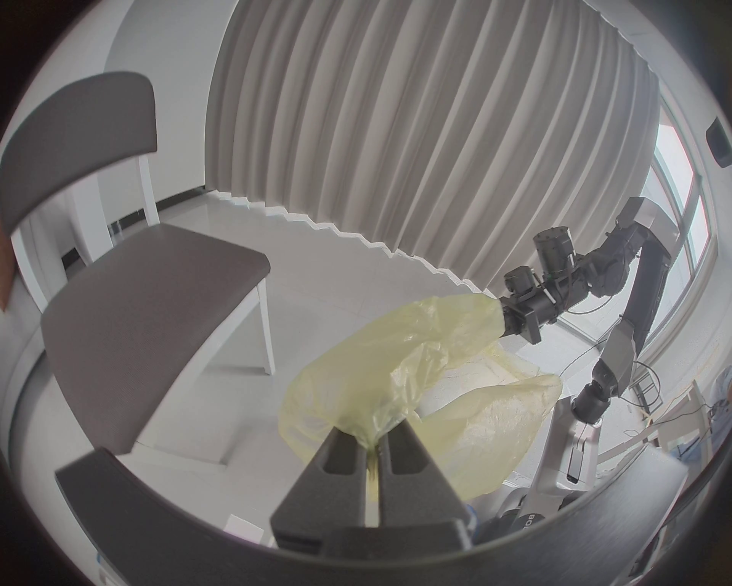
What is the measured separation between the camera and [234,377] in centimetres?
54.2

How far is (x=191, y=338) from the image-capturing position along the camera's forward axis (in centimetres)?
19.1

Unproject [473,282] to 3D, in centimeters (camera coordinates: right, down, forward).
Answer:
(85.5, -9.5, 145.7)

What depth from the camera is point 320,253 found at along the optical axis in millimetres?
1196

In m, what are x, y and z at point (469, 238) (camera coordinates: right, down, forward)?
(0.734, -0.401, 1.282)

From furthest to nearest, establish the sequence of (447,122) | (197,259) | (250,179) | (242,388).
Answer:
1. (250,179)
2. (447,122)
3. (242,388)
4. (197,259)

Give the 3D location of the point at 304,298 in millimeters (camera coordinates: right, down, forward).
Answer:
(-286, 19, 894)

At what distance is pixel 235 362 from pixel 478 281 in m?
1.61

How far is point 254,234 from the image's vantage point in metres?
1.16

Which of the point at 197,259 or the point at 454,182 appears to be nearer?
the point at 197,259

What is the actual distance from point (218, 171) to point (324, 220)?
1.12 meters

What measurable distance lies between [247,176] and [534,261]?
2344 millimetres

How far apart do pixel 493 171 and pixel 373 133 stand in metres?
0.77

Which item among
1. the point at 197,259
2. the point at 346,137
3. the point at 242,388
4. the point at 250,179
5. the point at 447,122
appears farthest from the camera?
the point at 250,179

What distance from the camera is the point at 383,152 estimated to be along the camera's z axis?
3.630ft

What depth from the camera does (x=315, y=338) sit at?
2.484ft

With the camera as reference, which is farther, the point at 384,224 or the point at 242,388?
the point at 384,224

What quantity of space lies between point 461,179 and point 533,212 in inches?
21.12

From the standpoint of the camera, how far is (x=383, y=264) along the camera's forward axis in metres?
1.31

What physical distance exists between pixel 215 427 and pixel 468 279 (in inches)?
67.13

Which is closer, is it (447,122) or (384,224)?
(447,122)

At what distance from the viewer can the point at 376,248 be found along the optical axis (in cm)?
145.3

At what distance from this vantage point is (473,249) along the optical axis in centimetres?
128.8
